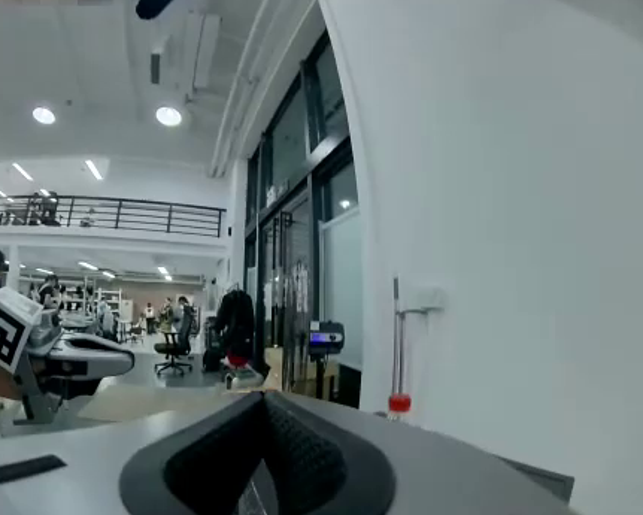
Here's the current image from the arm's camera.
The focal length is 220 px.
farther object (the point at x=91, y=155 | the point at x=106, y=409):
point at x=91, y=155
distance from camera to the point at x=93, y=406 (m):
1.32
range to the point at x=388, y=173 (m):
1.17
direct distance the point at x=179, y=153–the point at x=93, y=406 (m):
5.32
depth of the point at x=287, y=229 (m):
2.91
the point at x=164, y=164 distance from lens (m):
4.55
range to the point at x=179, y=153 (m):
4.52
